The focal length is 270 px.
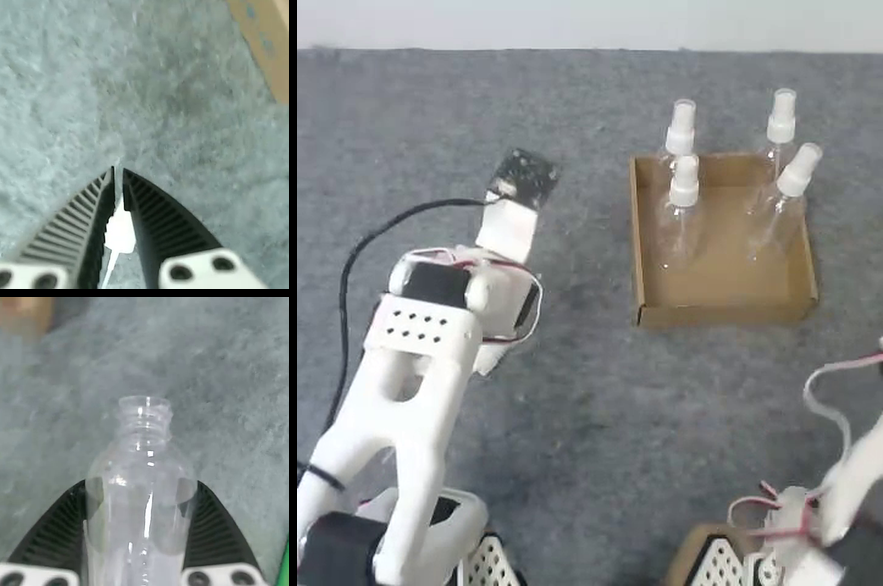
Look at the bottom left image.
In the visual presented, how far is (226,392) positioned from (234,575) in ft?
0.49

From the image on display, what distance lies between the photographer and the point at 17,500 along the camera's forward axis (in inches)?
7.43

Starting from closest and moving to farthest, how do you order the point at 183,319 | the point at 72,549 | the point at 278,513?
the point at 72,549 < the point at 183,319 < the point at 278,513

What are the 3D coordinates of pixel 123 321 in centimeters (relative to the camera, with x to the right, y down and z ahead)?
(-1.3, -7.8, 17.7)

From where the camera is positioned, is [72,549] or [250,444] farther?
[250,444]

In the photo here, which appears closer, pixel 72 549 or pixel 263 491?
pixel 72 549

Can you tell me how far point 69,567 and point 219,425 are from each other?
0.15 metres

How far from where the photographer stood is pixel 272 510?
0.23 meters

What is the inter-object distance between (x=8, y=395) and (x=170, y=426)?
0.357 feet

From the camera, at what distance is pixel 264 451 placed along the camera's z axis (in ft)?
0.71

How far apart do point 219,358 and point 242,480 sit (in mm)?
98

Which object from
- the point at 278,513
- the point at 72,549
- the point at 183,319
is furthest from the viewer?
the point at 278,513

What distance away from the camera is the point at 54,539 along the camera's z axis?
0.09 m

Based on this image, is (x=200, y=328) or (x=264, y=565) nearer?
(x=200, y=328)

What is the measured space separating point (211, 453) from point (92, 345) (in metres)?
0.12

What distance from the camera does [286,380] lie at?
0.21m

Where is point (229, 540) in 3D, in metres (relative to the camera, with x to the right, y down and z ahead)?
(0.029, 0.034, 0.091)

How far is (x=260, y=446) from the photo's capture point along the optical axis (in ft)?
0.71

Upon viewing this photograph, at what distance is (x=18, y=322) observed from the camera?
16.6 centimetres

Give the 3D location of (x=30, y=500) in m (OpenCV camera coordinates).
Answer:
(-0.078, 0.041, 0.190)

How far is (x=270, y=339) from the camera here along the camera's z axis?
197 millimetres

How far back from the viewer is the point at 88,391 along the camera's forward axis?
18.2 cm

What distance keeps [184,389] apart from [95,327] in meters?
0.07
